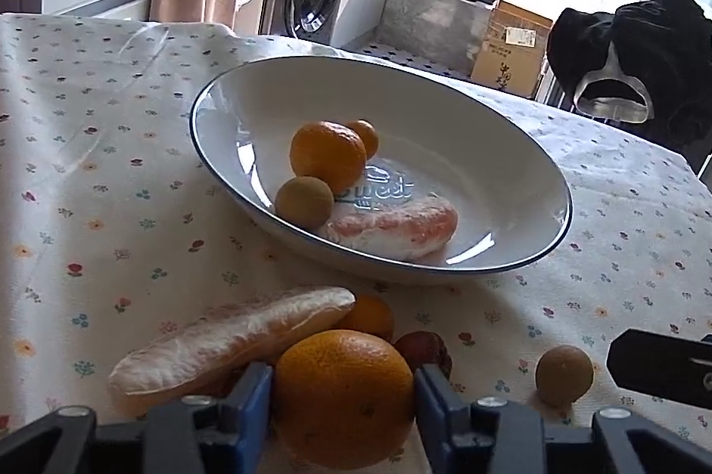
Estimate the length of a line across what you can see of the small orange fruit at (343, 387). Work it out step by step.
True size ≈ 3.5 cm
Edges: (343, 329), (343, 469)
Size in pixels = 469 - 329 = 140 px
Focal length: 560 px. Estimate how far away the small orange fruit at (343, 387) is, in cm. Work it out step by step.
Depth = focal length · true size / size in pixels = 560 · 3.5 / 140 = 14.0 cm
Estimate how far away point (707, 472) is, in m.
0.068
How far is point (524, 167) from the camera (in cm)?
32.7
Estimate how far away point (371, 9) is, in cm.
251.3
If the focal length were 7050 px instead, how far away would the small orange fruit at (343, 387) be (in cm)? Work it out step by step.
Depth = focal length · true size / size in pixels = 7050 · 3.5 / 140 = 176.2 cm
